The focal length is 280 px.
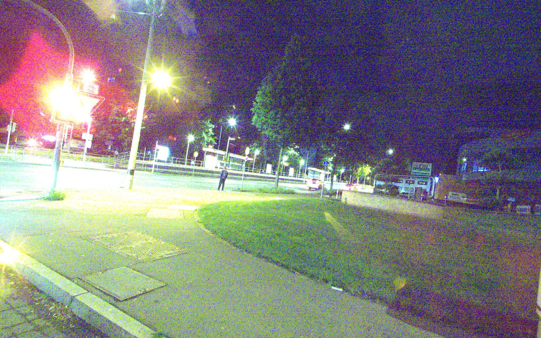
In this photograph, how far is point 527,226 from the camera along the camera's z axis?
8.19 m

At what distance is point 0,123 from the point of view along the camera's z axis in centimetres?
4341

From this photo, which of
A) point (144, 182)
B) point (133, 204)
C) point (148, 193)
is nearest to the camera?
point (133, 204)

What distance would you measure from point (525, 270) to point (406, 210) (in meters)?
3.08

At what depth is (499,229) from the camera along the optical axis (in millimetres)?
7004

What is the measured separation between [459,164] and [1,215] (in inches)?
3071

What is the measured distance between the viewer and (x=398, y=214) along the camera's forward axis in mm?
6985

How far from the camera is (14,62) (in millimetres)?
40924

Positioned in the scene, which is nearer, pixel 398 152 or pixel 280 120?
pixel 280 120

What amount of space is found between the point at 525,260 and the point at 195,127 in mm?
58952

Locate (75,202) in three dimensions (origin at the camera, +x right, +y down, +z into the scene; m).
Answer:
(-5.95, 0.76, 8.46)

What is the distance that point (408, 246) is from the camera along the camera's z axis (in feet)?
17.3

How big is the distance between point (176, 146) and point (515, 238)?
213ft

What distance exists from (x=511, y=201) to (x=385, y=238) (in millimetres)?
8819

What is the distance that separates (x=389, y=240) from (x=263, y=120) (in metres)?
20.8

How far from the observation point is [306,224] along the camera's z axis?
252 inches

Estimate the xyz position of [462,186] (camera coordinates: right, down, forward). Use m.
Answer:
(37.83, 1.98, 55.24)

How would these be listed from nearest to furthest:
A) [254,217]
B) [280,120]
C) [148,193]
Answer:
1. [254,217]
2. [148,193]
3. [280,120]

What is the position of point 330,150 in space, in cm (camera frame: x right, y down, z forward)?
(786, -336, 3718)

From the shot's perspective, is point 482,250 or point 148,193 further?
point 148,193

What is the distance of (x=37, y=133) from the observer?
162ft

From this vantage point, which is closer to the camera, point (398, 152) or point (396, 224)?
point (396, 224)

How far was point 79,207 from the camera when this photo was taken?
24.4ft
